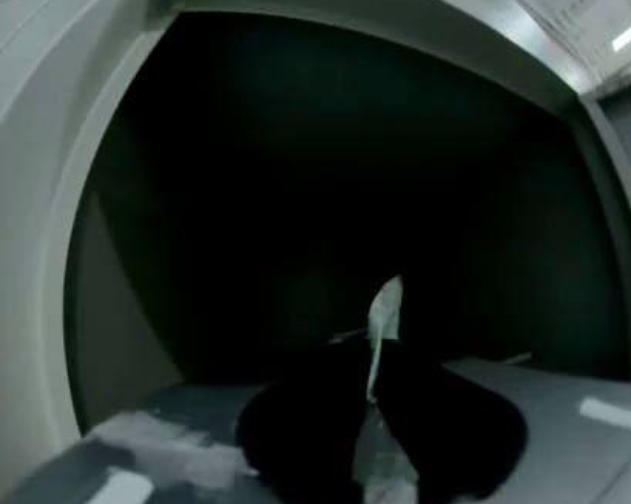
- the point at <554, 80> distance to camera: 7.2 centimetres
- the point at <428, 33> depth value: 6.8 centimetres
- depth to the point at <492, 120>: 11.9 centimetres
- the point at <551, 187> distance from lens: 11.6 centimetres
